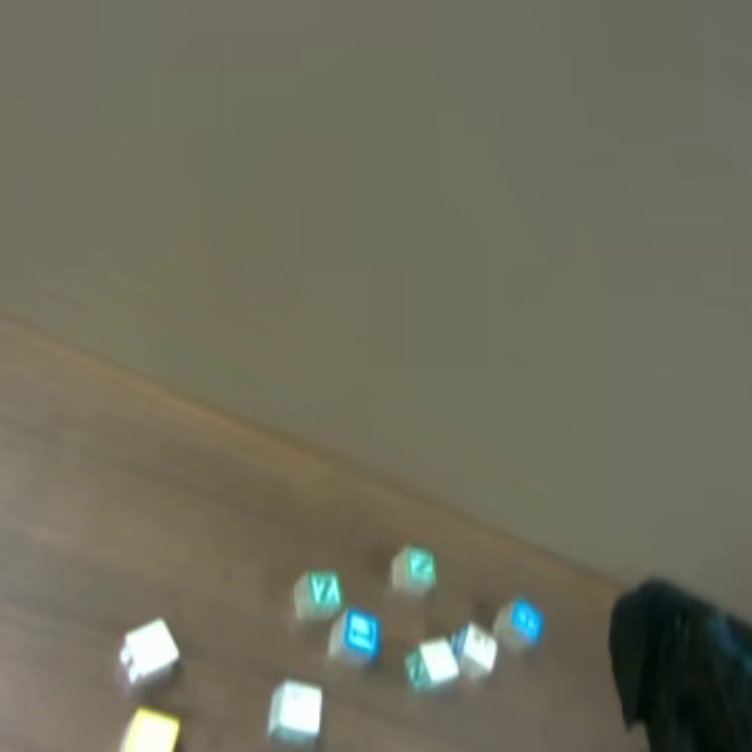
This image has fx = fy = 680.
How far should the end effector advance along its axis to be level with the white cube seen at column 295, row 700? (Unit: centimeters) 26.9cm
